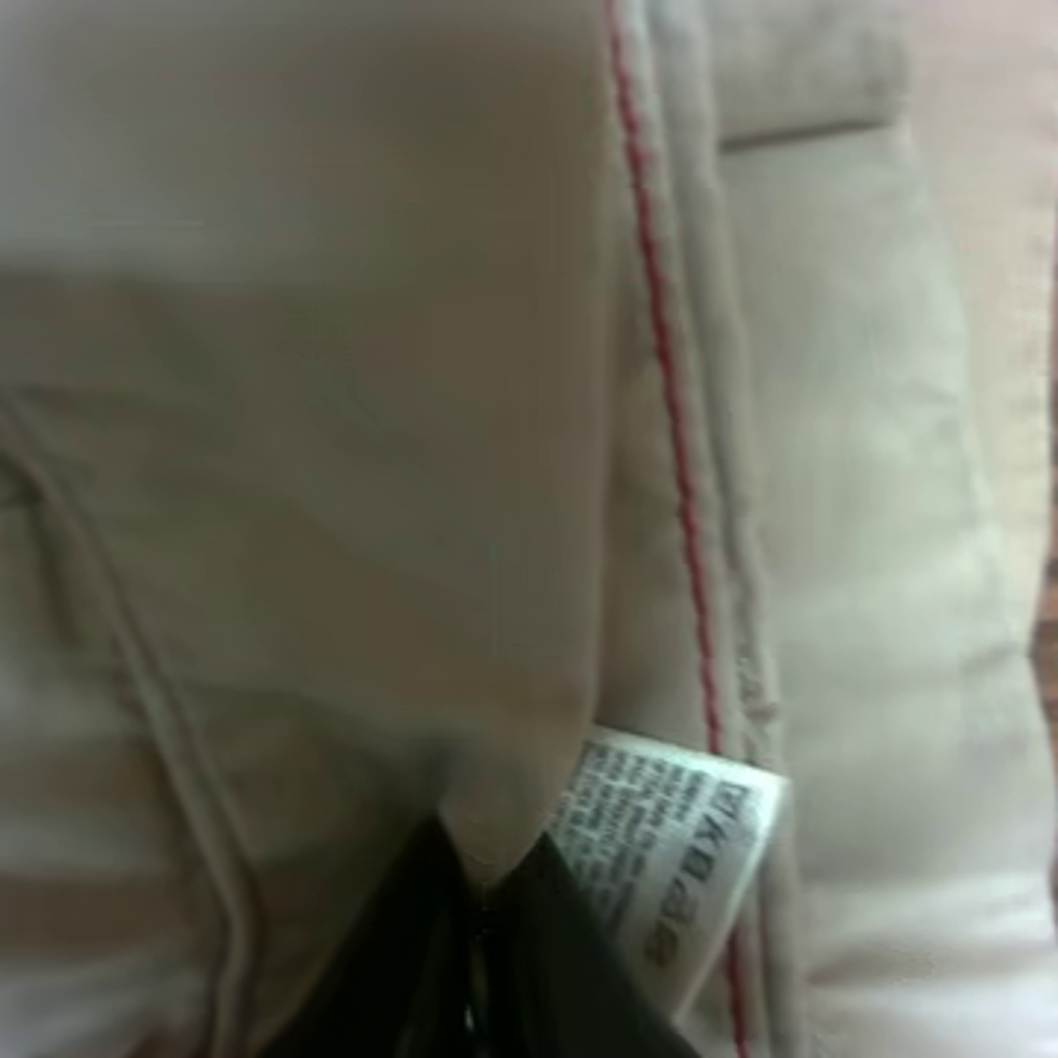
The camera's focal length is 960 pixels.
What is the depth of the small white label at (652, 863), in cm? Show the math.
Real span ~ 1.9 cm
Endpoints: (552, 820), (738, 901)
Span in pixels = sqrt((738 - 552)**2 + (901 - 820)**2) = 203 px
Depth = focal length * real span / span in pixels = 960 * 1.9 / 203 = 9.0 cm
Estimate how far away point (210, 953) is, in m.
0.101
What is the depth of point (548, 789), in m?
0.097
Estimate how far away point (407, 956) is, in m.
0.065
